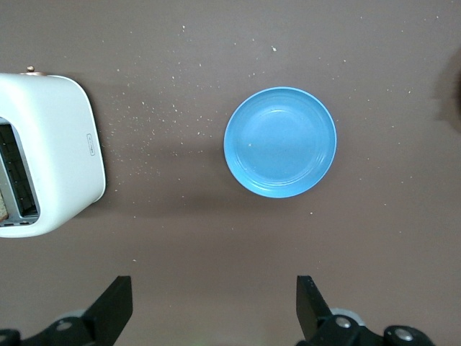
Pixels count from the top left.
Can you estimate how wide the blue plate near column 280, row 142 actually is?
19.9cm or so.

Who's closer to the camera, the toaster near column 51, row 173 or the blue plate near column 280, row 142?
The toaster, by the look of it.

